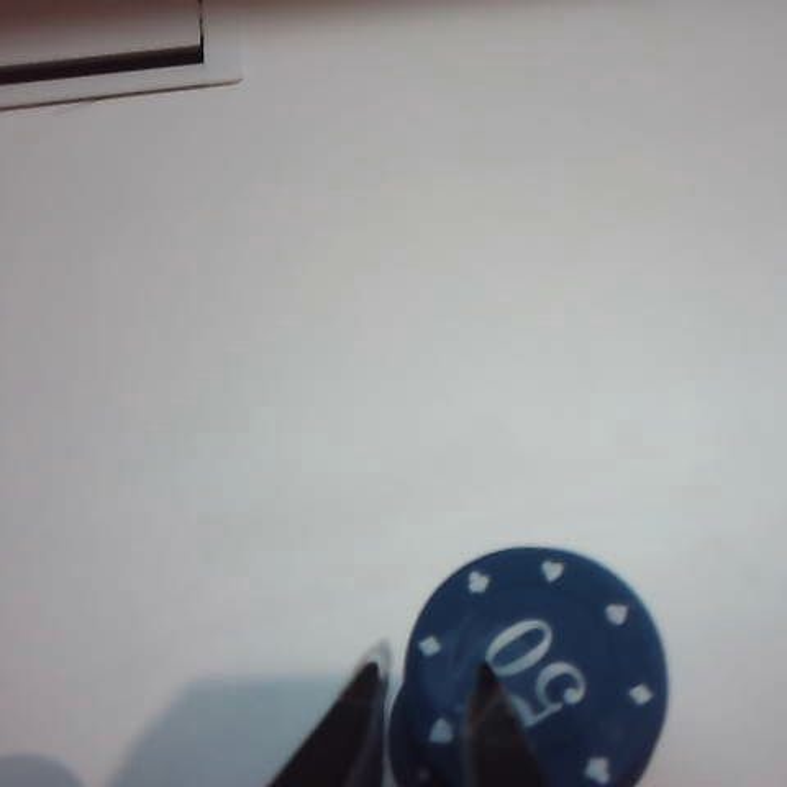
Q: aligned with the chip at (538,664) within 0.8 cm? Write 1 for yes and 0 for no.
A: 0
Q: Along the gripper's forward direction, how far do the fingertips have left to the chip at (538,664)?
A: 1.5 cm.
